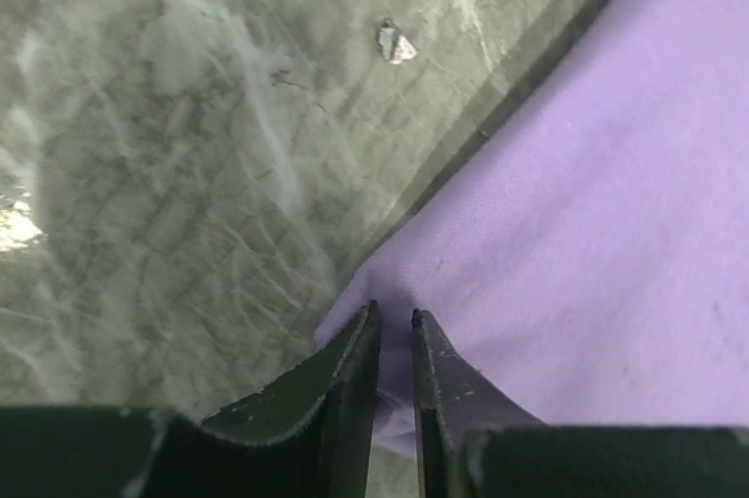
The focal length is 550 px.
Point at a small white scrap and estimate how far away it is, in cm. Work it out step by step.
Pixel: (393, 43)
Edge pixels: (379, 28), (405, 60)
Span in pixels = √((405 - 379)² + (60 - 28)²) = 41 px
Physical span ≈ 1.1 cm
Depth = focal length × physical span / span in pixels = 550 × 1.1 / 41 = 14.8 cm
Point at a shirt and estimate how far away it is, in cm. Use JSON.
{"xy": [641, 196], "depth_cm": 18.4}
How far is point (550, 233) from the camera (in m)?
0.171
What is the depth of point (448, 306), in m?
0.159
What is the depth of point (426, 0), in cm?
15.4
